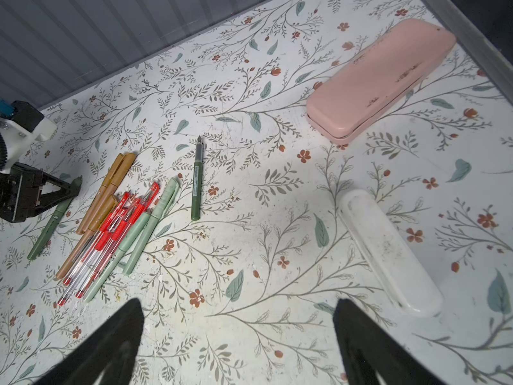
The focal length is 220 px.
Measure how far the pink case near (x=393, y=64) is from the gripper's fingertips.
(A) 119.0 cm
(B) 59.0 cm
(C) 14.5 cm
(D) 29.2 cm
(D)
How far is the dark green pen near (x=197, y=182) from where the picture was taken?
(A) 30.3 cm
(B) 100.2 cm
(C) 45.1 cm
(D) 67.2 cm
(A)
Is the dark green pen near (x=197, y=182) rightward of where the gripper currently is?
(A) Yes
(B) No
(B)
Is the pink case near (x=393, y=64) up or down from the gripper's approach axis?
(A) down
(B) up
(B)
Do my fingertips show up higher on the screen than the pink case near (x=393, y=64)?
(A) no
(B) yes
(A)
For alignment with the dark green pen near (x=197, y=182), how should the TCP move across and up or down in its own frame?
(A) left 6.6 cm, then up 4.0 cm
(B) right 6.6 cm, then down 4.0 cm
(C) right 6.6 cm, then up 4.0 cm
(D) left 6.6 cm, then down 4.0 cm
(D)
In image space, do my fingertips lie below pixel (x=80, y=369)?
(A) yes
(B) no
(B)
